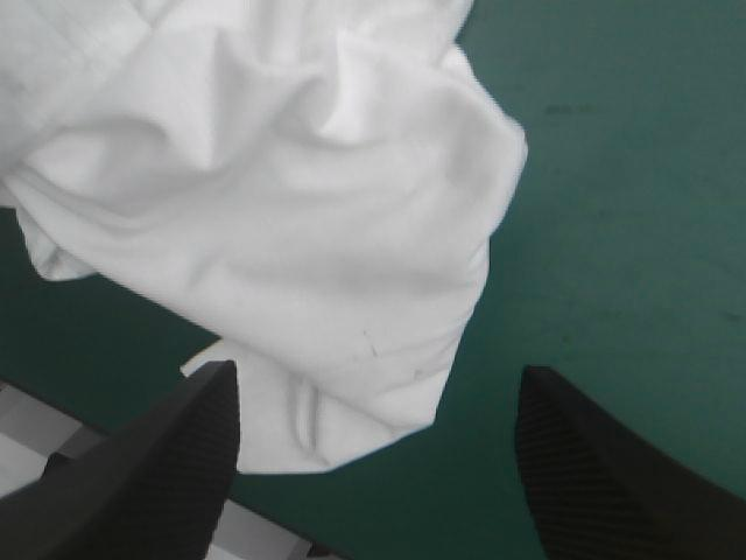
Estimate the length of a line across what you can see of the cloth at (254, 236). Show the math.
Real span ≈ 19.4 cm
Edges: (26, 236), (488, 236)
Span in pixels = 488 - 26 = 462 px
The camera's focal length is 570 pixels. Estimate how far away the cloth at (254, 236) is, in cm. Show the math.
Distance = focal length · real span / span in pixels = 570 · 19.4 / 462 = 23.9 cm
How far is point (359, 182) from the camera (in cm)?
22.6
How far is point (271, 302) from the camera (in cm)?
23.7
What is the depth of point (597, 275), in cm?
23.8
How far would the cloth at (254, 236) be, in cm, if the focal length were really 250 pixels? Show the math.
Distance = focal length · real span / span in pixels = 250 · 19.4 / 462 = 10.5 cm
